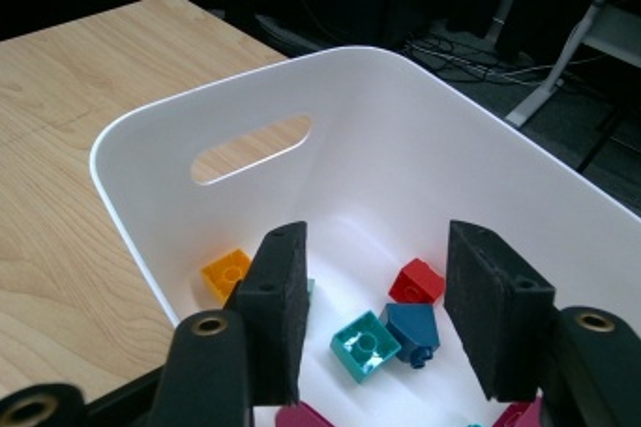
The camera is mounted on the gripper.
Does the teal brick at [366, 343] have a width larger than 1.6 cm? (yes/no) Yes
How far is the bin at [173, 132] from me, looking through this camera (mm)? 194 mm
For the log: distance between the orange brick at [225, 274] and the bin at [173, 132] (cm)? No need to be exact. 11 cm
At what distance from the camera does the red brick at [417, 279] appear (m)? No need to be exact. 0.27 m
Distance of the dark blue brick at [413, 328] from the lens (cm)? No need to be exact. 25 cm
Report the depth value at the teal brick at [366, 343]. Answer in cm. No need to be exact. 26 cm
